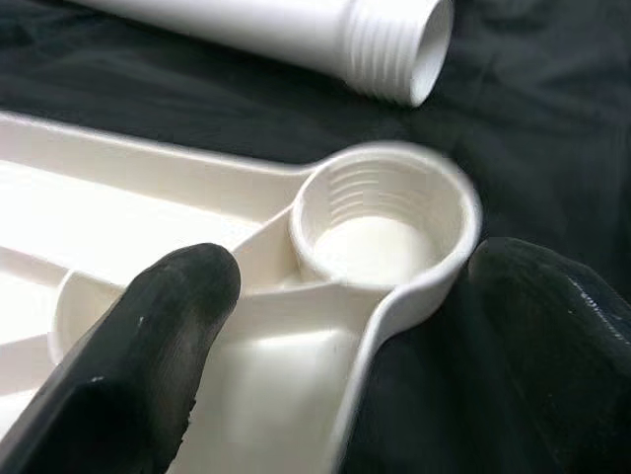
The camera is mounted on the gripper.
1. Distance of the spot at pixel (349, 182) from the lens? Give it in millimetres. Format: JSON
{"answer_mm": 135}
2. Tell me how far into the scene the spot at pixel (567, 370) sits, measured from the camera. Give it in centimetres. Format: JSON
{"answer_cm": 6.6}
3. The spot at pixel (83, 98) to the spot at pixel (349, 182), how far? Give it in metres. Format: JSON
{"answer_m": 0.169}
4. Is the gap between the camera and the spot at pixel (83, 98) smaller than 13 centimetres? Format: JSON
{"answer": false}
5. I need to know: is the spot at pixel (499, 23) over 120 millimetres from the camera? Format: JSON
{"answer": true}
